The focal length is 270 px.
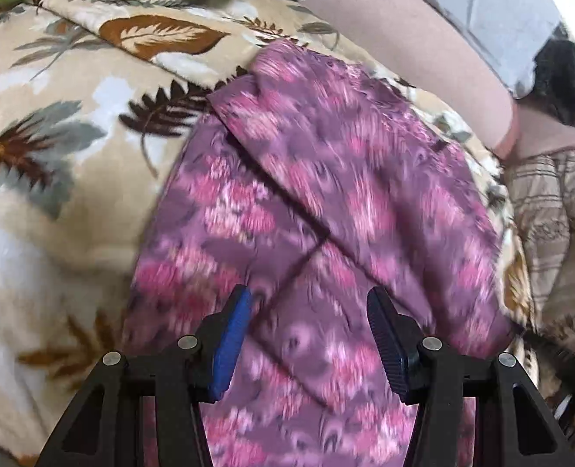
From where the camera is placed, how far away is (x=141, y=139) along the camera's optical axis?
18.0 centimetres

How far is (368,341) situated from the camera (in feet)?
0.572

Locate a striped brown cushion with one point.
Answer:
(573, 222)

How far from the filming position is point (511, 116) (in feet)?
1.572

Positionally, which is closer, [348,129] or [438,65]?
[348,129]

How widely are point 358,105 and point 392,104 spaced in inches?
2.75

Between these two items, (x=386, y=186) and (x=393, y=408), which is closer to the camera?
(x=393, y=408)

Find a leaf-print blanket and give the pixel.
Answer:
[50,187]

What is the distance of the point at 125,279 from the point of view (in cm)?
13.9

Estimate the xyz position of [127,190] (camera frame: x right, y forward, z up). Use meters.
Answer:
(-0.113, 0.163, 0.029)

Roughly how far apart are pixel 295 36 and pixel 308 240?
1.197ft

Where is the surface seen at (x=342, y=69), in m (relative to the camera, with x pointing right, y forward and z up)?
(0.076, 0.331, 0.238)

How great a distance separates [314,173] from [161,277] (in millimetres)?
155

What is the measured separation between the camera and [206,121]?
0.621 ft

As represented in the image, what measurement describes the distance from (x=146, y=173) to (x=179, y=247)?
0.070 m

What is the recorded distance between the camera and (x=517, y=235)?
464 mm

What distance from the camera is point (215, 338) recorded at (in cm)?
8.3

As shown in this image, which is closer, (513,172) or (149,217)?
(149,217)

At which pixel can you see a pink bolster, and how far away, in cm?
[398, 22], 35.9 cm

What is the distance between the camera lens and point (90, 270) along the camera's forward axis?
0.423 feet
